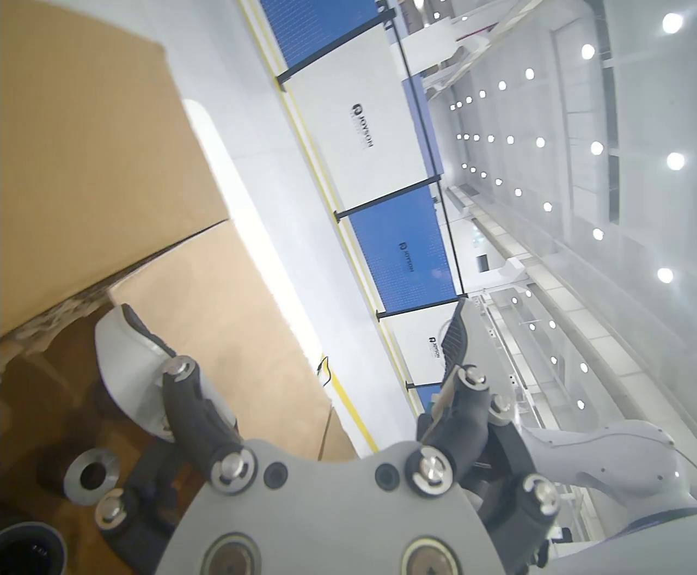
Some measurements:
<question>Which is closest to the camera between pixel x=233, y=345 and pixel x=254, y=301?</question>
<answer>pixel x=233, y=345</answer>
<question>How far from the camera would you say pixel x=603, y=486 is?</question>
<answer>approx. 35.1 cm</answer>
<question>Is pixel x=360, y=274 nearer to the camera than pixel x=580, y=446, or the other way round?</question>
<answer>pixel x=580, y=446</answer>
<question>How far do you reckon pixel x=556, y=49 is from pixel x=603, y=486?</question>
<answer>approx. 661.3 cm</answer>
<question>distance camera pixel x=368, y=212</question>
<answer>approx. 292.8 cm</answer>
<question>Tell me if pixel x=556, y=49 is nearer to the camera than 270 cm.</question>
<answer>no</answer>
